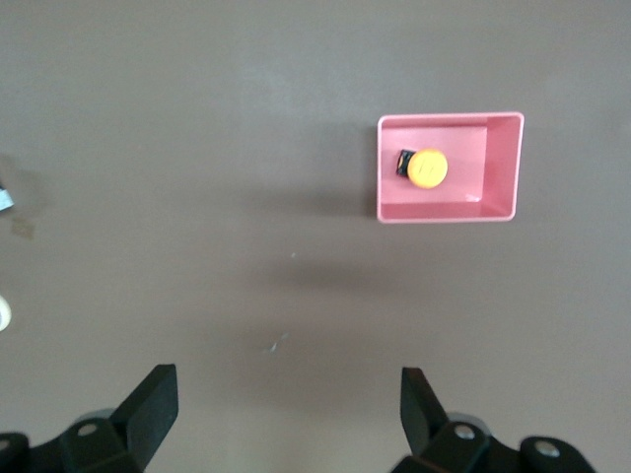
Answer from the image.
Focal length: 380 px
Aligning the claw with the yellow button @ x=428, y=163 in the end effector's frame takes 12.1 centimeters to the right and 10.8 centimeters up.
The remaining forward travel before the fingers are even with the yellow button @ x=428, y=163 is 22.1 centimeters.
